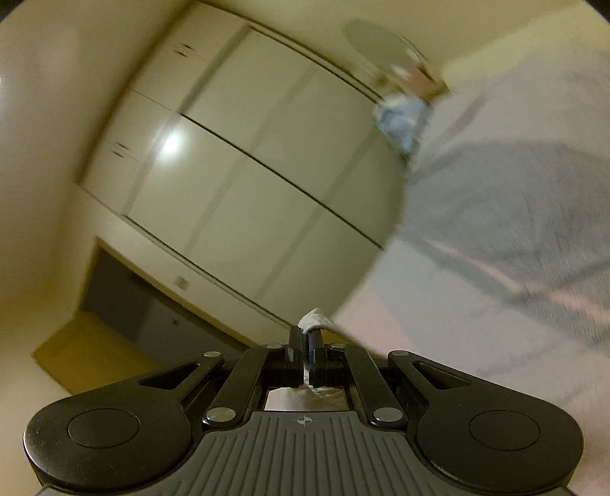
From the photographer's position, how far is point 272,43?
138.7 cm

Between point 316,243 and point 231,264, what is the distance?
557mm

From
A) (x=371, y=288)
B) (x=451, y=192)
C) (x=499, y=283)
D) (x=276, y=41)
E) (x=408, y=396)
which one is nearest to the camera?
(x=408, y=396)

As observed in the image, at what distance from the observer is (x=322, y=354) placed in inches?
3.74

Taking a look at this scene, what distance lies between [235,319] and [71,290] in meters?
1.468

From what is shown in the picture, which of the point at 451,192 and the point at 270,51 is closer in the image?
the point at 451,192

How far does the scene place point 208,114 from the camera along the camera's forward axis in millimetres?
1508

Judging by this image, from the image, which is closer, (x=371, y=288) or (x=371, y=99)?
(x=371, y=288)

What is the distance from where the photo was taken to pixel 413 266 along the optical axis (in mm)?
828

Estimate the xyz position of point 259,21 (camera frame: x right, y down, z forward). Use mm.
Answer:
(-269, -1514, 1326)

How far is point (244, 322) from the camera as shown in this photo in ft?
6.289

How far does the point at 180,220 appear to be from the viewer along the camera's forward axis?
1689 millimetres

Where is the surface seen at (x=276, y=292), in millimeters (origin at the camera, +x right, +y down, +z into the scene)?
(-162, 225, 1866)

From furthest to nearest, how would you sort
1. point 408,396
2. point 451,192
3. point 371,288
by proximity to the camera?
point 371,288
point 451,192
point 408,396

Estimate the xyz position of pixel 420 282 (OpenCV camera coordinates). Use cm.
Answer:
(33.7, 6.8, 75.2)

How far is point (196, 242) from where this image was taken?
1.735m

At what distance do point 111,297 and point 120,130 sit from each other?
4.462 feet

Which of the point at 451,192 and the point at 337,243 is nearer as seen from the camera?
the point at 451,192

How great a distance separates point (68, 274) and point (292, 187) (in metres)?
1.939

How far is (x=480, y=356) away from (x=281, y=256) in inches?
56.88

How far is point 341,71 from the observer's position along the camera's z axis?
1.449 meters

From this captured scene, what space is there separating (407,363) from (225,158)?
1713 mm

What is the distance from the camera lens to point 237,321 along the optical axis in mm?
1913
